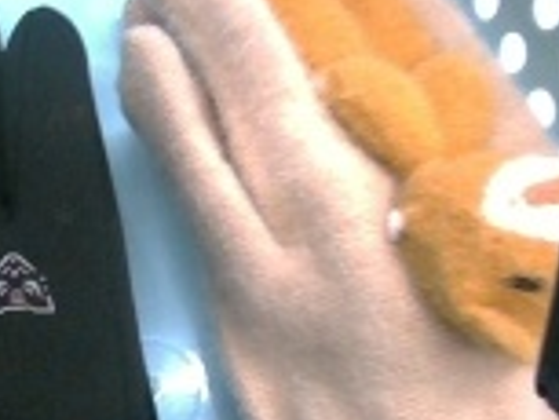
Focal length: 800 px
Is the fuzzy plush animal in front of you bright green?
No, it's orange.

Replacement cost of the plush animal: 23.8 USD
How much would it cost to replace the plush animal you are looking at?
Replacing the plush animal would cost 23.8 USD.

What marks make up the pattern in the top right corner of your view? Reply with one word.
Dots

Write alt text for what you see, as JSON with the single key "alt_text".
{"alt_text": "A fuzzy orange plush animal against soft beige fabric, with a black item bearing a small pale design on the left."}

How far does the camera sit from the small white logo near (16, 290)?
15.4 centimeters

